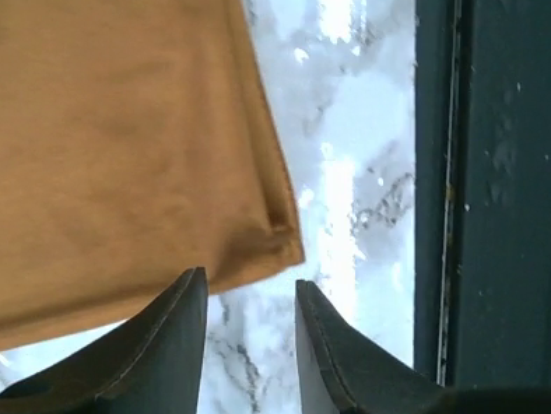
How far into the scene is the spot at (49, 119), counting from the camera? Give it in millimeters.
194 millimeters
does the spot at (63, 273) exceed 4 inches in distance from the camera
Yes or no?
yes
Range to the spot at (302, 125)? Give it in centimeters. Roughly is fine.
21 centimeters
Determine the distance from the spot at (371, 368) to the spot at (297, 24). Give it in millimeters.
149 millimeters
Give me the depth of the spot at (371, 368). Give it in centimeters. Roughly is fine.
8 centimeters
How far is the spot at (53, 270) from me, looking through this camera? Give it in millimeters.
201 millimeters
